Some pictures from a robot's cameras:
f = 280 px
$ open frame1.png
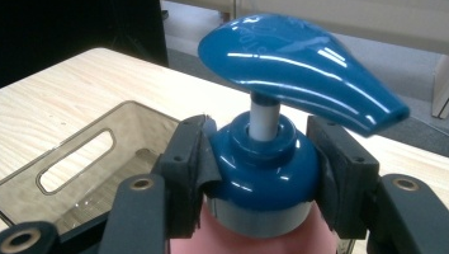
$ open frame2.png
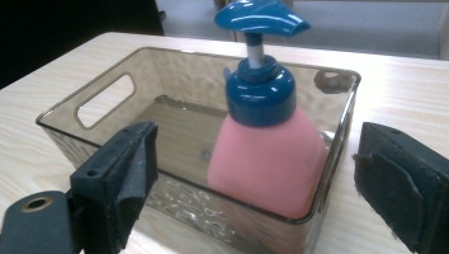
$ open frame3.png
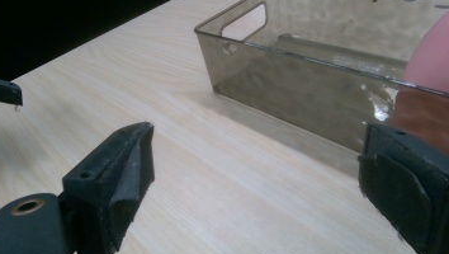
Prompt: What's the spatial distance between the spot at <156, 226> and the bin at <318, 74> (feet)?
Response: 0.5 feet

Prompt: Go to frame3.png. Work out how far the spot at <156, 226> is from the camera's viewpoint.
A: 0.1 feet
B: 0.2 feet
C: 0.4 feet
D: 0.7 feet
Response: D

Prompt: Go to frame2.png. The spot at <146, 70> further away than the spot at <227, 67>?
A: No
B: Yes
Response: B

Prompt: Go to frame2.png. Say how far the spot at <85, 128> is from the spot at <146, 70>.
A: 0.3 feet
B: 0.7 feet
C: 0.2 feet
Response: A

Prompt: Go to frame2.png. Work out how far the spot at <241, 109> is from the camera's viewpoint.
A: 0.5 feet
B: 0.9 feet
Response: A

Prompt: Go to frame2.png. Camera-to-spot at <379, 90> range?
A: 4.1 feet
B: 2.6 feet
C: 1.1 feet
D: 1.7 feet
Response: C

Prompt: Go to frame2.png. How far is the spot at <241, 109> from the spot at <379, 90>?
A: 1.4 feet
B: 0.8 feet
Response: B

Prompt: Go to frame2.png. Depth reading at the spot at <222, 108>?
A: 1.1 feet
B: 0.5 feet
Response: A

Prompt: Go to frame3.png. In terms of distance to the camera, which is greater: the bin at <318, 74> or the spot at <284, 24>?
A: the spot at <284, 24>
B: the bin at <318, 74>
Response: A

